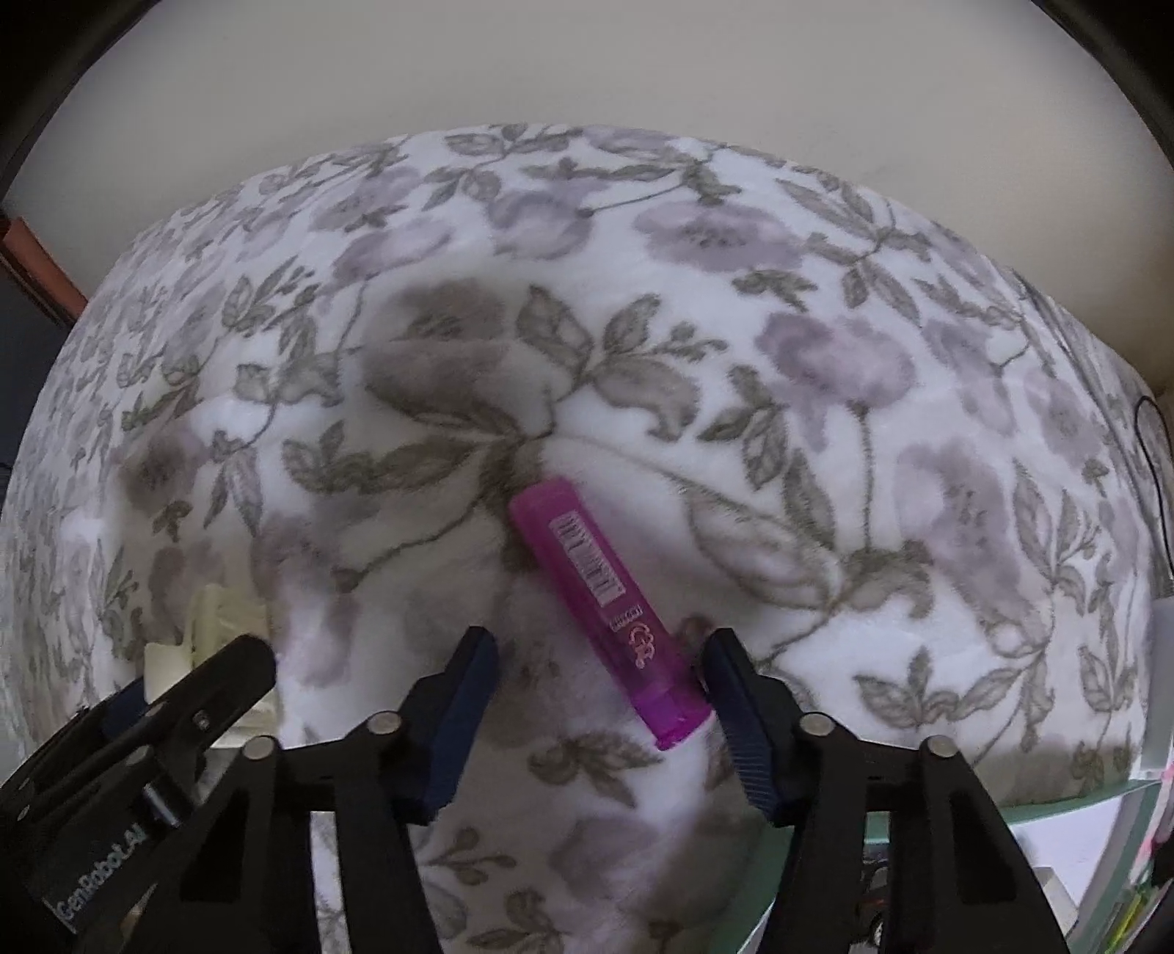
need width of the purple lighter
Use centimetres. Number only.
1.7
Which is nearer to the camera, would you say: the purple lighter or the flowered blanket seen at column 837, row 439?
purple lighter
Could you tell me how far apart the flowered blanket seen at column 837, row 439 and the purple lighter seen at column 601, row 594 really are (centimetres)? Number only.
9.6
